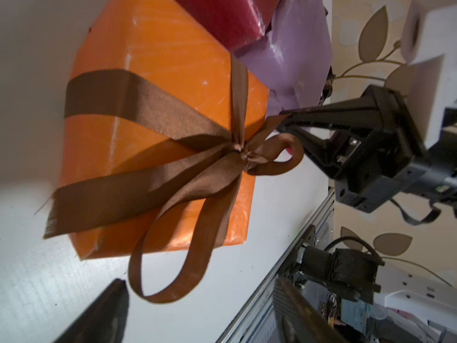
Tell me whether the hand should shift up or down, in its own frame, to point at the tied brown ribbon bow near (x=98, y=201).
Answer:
up
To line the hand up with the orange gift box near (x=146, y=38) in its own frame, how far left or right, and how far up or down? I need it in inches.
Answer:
left: 1.1 and up: 3.9
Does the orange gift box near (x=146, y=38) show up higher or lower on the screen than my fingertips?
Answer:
Higher.
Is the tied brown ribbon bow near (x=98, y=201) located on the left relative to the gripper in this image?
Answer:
Yep.
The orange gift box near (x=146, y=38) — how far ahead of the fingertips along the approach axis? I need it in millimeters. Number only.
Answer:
57
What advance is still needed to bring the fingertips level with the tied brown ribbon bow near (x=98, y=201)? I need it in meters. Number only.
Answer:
0.016
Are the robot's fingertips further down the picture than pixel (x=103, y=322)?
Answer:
Nope.
